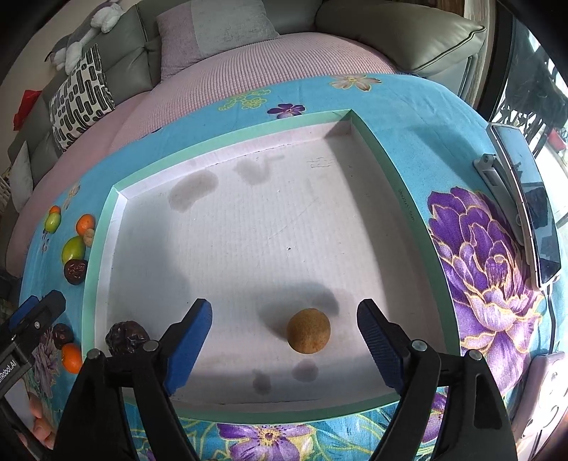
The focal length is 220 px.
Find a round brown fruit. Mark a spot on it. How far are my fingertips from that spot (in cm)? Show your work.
Where the fingertips would meet: at (284, 303), depth: about 12.9 cm
Round brown fruit: at (307, 331), depth: about 11.2 cm
Ahead = object depth - fingertip depth = 11.2 - 12.9 = -1.7 cm
Right of the fingertips: about 1.2 cm
Down from the fingertips: about 1.1 cm
Total distance = sqrt(ahead^2 + right^2 + down^2) = sqrt((-1.7)^2 + 1.2^2 + 1.1^2) = 2.4 cm
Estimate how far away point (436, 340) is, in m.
0.10
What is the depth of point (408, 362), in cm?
6.2
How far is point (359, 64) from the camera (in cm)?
30.4
